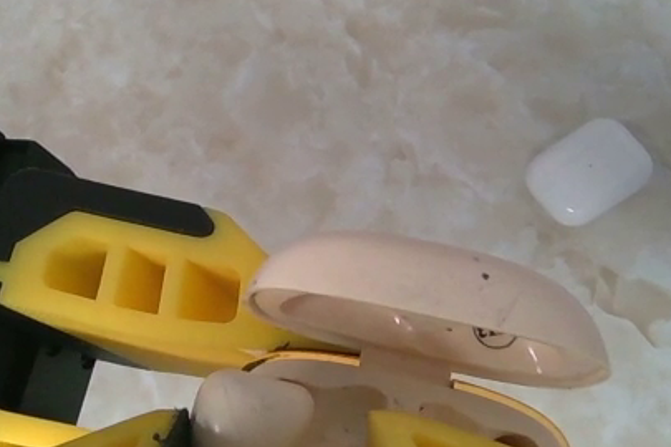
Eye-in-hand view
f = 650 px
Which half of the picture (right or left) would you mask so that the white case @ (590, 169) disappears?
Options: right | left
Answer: right
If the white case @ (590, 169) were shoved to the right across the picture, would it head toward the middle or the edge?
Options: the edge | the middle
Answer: the edge
